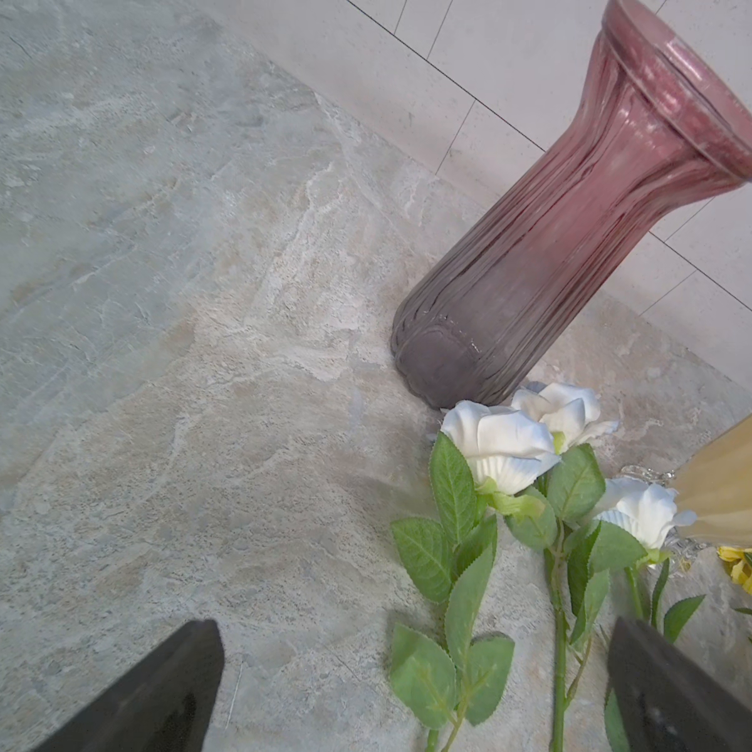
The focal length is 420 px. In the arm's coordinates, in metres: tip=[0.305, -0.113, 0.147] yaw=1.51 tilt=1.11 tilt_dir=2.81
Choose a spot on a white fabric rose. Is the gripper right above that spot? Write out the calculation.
White fabric rose: at (507, 445)
Where the gripper would land: (281, 658)
Offset right in the picture ≈ 0.104 m
Offset up in the picture ≈ 0.102 m
Picture right, in the arm's axes = (cos(yaw), sin(yaw)) = (cos(1.51), sin(1.51)) = (0.061, 0.998)
Picture up, in the arm's axes = (-sin(yaw), cos(yaw)) = (-0.998, 0.061)
Move = offset right · picture right + offset up · picture up = 0.104 · (0.061, 0.998) + 0.102 · (-0.998, 0.061) = (-0.095, 0.110) m
New position = tip + move = (0.305, -0.113) + (-0.095, 0.110) = (0.210, -0.003) m
Distance to move = √((-0.095)² + 0.110²) = 0.145 m
Lined up (within 0.02 m)? 0.145 ≥ 0.02, so no
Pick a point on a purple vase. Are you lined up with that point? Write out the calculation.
Purple vase: at (662, 142)
Where the gripper would land: (281, 658)
Offset right in the picture ≈ 0.075 m
Offset up in the picture ≈ 0.153 m
Picture right, in the arm's axes = (cos(yaw), sin(yaw)) = (cos(1.51), sin(1.51)) = (0.061, 0.998)
Picture up, in the arm's axes = (-sin(yaw), cos(yaw)) = (-0.998, 0.061)
Move = offset right · picture right + offset up · picture up = 0.075 · (0.061, 0.998) + 0.153 · (-0.998, 0.061) = (-0.148, 0.084) m
New position = tip + move = (0.305, -0.113) + (-0.148, 0.084) = (0.157, -0.029) m
Distance to move = √((-0.148)² + 0.084²) = 0.170 m
Lined up (within 0.02 m)? 0.170 ≥ 0.02, so no
